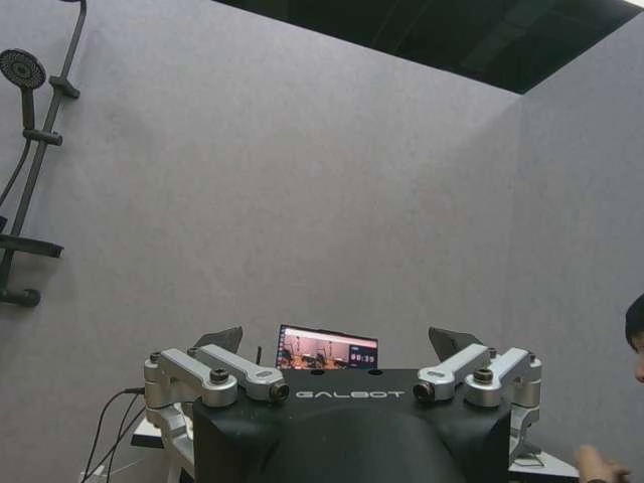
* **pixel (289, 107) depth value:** 157 centimeters.
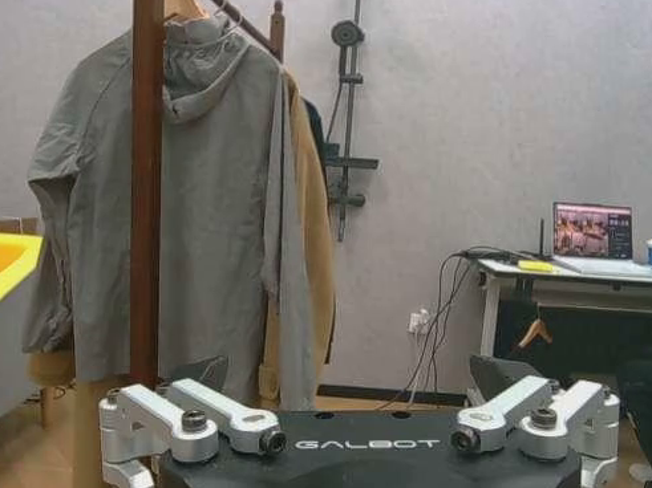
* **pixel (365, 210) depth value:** 242 centimeters.
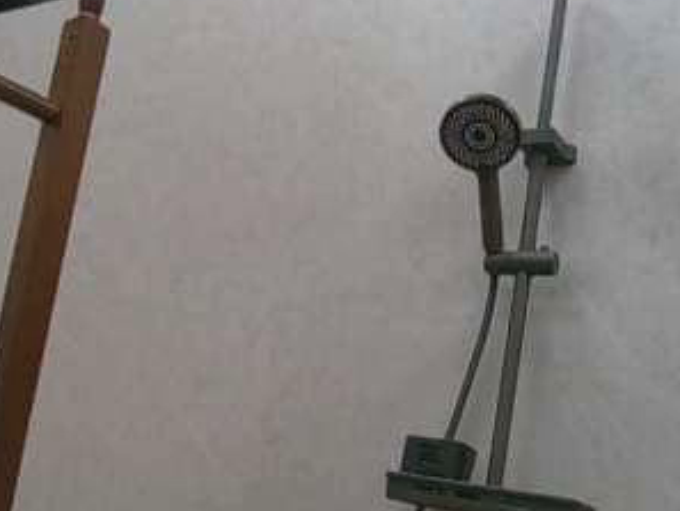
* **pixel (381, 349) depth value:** 153 centimeters.
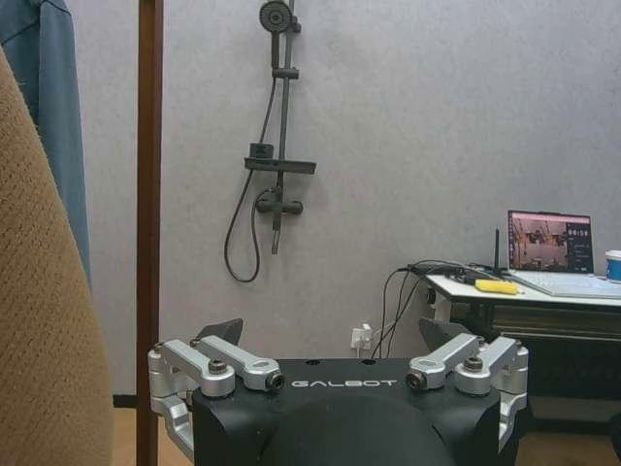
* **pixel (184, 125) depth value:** 159 centimeters.
